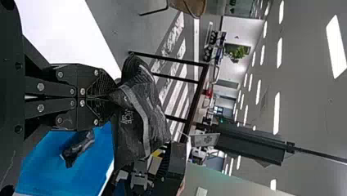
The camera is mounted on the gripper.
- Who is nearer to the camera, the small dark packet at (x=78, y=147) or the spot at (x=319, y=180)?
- The small dark packet at (x=78, y=147).
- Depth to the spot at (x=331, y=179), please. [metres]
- 2.46m.
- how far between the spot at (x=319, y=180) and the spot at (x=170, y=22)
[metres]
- 3.49m.
